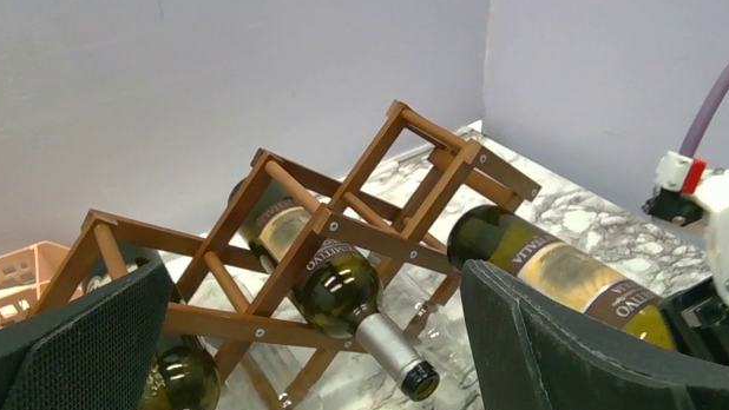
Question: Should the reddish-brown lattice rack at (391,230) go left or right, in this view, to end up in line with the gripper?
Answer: Left.

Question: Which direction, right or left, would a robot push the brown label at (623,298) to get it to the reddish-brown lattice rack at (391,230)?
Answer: Left.

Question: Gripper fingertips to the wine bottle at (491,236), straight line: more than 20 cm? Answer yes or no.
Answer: Yes.

